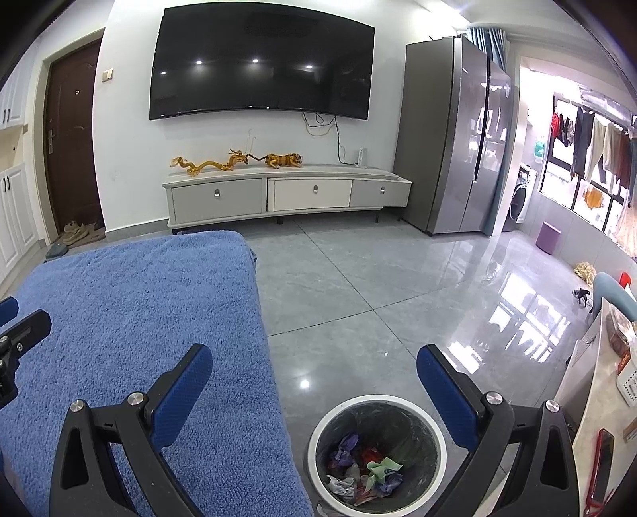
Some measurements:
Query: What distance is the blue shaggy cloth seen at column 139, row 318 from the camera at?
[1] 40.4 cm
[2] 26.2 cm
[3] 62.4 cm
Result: 2
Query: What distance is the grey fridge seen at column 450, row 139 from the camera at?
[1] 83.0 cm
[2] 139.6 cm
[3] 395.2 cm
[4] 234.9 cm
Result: 2
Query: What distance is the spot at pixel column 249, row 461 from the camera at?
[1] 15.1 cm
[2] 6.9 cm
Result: 1
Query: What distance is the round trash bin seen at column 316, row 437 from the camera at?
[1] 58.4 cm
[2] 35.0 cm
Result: 2
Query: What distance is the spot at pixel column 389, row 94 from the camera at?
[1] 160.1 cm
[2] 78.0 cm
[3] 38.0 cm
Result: 1
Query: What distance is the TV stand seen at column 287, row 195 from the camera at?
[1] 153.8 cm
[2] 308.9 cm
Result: 1
